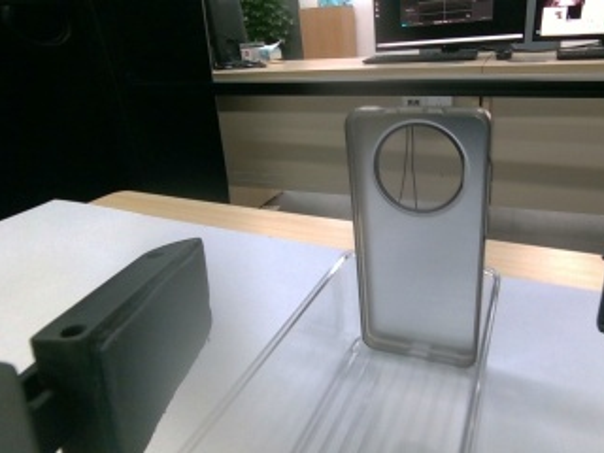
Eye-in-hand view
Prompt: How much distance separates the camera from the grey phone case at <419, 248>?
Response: Estimated at 24.8 cm.

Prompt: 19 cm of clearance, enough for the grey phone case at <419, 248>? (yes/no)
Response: yes

